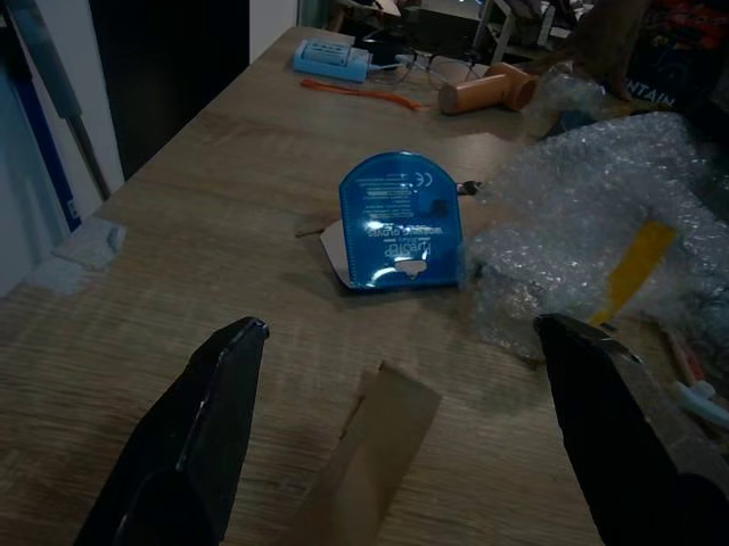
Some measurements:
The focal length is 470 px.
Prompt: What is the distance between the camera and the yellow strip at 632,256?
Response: 24.7 cm.

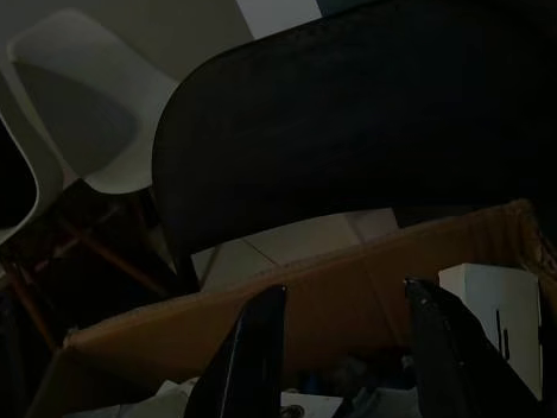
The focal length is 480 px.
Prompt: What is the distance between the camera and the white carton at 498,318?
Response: 34.1 cm.

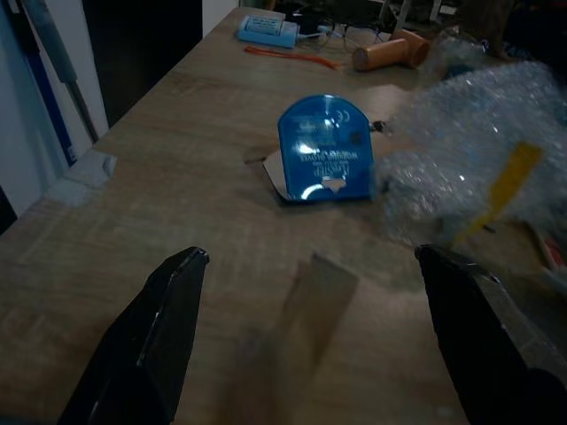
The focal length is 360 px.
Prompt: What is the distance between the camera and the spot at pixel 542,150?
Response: 24.3 cm.

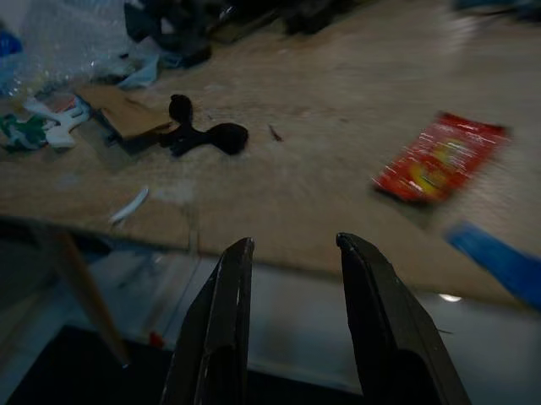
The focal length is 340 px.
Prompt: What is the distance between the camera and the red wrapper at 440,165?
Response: 19.8 cm.

